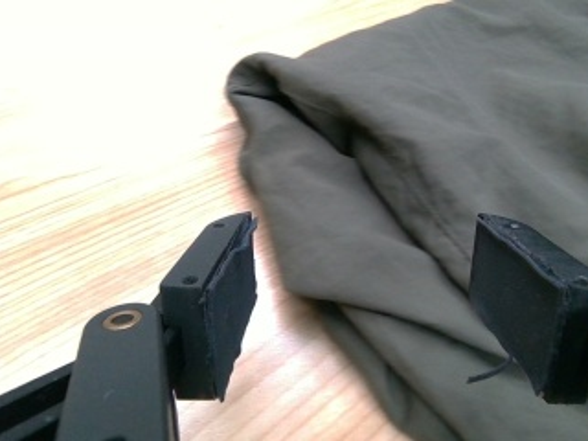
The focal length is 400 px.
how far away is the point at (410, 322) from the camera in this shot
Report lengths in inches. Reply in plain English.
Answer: The point at (410, 322) sits about 5.1 inches away.
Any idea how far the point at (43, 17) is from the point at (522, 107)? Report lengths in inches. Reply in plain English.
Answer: The distance is about 10.3 inches.
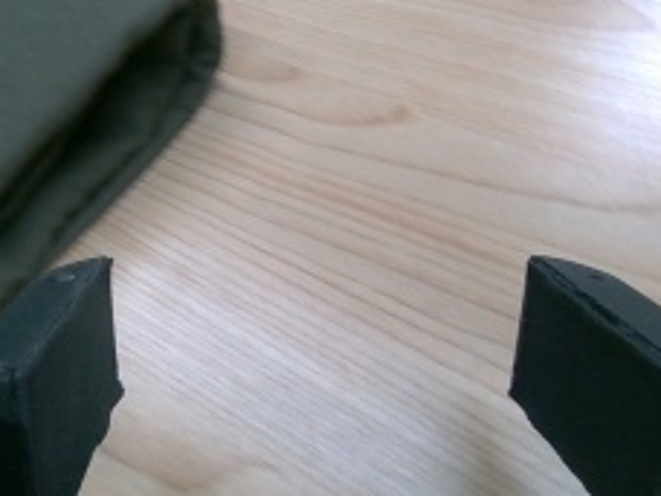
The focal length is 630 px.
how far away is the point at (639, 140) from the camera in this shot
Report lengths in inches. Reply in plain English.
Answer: The point at (639, 140) sits about 6.5 inches away.
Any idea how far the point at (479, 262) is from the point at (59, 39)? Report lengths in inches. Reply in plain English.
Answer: The distance is about 4.3 inches.
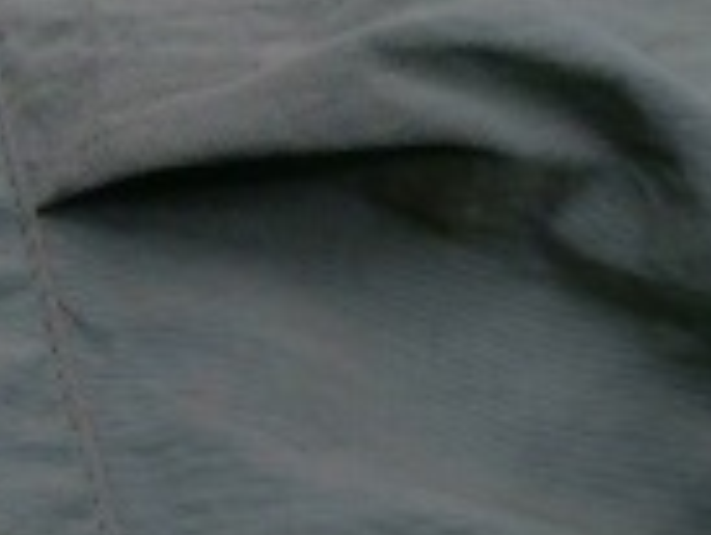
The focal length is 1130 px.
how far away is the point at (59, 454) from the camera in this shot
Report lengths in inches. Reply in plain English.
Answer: The point at (59, 454) sits about 3.4 inches away.
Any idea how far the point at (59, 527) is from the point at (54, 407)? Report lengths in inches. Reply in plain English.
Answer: The distance is about 0.4 inches.
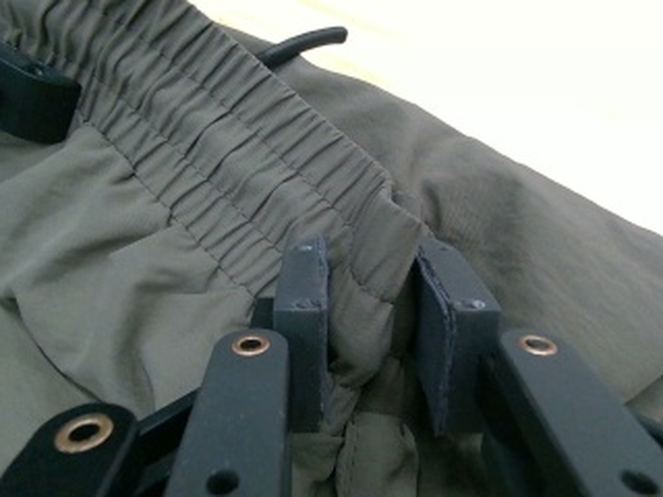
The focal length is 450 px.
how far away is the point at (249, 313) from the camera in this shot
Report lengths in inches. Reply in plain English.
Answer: The point at (249, 313) sits about 4.2 inches away.
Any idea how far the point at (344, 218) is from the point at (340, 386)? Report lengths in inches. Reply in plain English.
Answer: The distance is about 1.4 inches.
